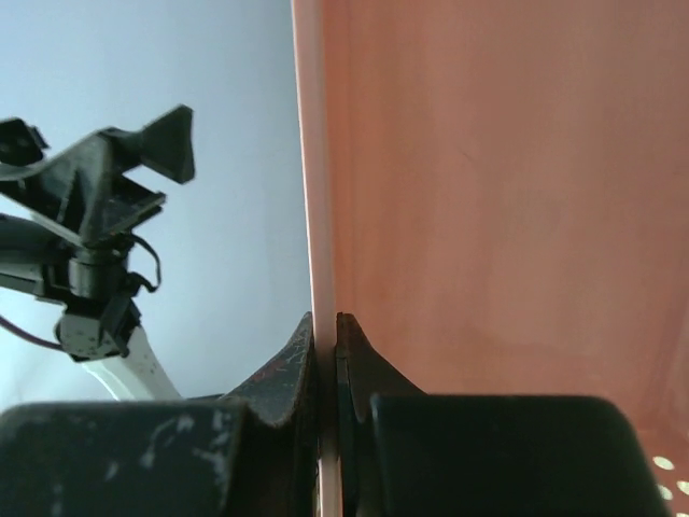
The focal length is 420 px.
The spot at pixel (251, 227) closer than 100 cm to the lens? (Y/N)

Y

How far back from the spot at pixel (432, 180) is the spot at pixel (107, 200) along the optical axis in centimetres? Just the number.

12.4

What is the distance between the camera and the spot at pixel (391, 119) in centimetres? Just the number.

18.0

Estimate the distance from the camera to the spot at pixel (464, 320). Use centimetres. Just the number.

21.7

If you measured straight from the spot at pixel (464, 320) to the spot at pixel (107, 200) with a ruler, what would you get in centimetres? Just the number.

27.0

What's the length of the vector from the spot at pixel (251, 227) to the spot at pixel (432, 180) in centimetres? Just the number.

67.4

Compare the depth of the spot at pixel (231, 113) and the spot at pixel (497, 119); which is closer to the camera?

spot at pixel (497, 119)

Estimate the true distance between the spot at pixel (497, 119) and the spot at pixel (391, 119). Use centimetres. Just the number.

4.7

